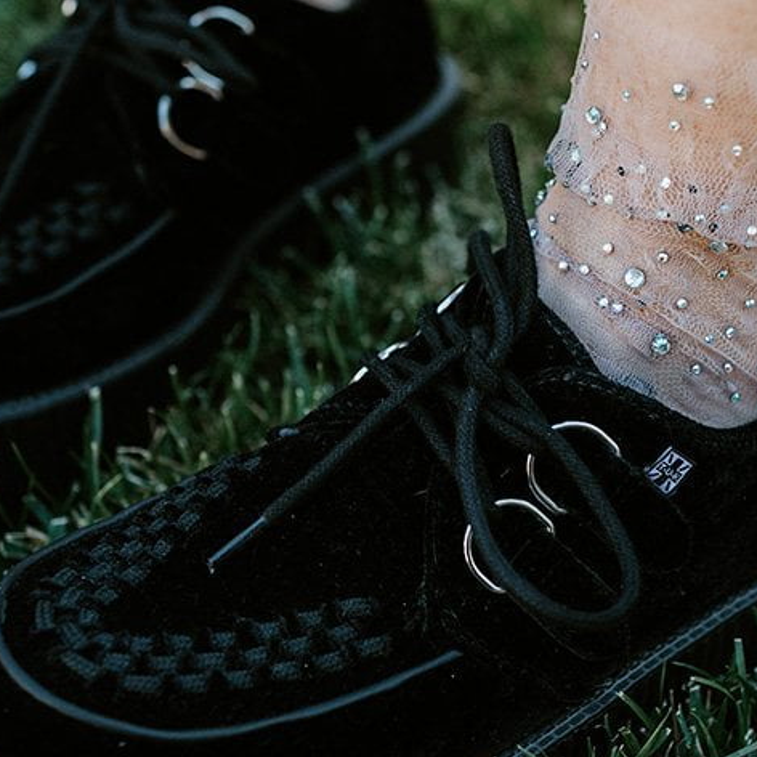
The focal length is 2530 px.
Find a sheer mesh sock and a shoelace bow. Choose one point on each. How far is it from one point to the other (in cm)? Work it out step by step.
Sheer mesh sock: pixel (709, 210), depth ≈ 58.7 cm
Shoelace bow: pixel (478, 404), depth ≈ 58.0 cm
Offset in the image plane ≈ 7.0 cm
Depth offset = 58.7 − 58.0 = 0.7 cm
Distance = √(offset in the image plane² + depth offset²) = √(7.0² + 0.7²) = 7.0 cm
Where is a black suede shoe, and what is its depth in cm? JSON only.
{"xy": [98, 217], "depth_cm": 69.3}
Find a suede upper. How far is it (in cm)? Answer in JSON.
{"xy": [390, 594], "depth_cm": 58.3}
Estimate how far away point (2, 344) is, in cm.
67.1
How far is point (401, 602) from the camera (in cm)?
58.2
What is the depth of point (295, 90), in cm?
73.8
